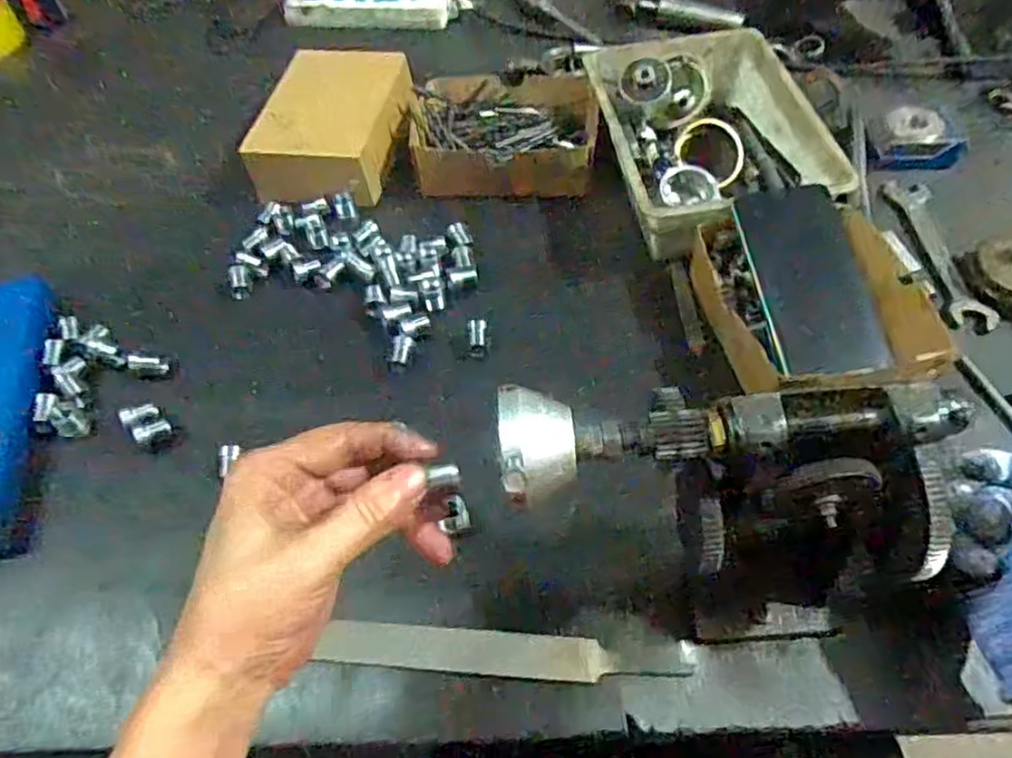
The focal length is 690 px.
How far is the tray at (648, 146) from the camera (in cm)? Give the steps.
Edges: (635, 217), (846, 153)
Physical span across the view ≈ 19.9 cm
Span in the image = √((846 - 635)² + (217 - 153)²) = 220 px
Depth = focal length × physical span / span in the image = 690 × 19.9 / 220 = 62.4 cm
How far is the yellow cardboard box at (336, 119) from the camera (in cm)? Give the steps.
Edges: (244, 136), (399, 136)
Physical span across the view ≈ 14.9 cm
Span in the image = 399 - 244 = 155 px
Depth = focal length × physical span / span in the image = 690 × 14.9 / 155 = 66.3 cm
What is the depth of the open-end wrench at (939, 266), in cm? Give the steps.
Edges: (895, 179), (983, 334)
Physical span across the view ≈ 14.9 cm
Span in the image = √((983 - 895)² + (334 - 179)²) = 178 px
Depth = focal length × physical span / span in the image = 690 × 14.9 / 178 = 57.8 cm
